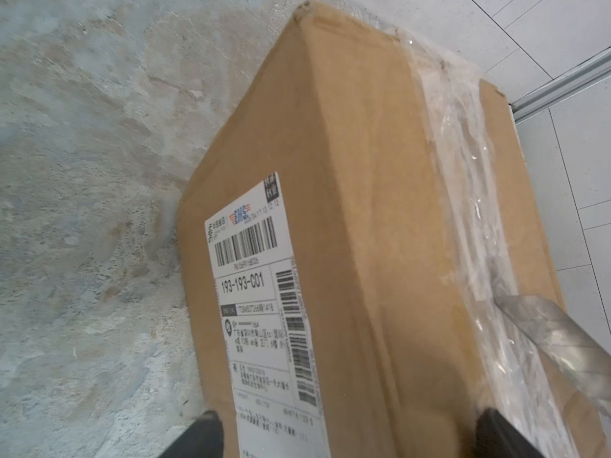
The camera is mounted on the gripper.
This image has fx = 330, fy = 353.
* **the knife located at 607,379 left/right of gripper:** Right
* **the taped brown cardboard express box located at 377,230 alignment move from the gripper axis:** 1 centimetre to the right / 5 centimetres up
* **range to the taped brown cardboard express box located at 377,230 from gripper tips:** 5 centimetres
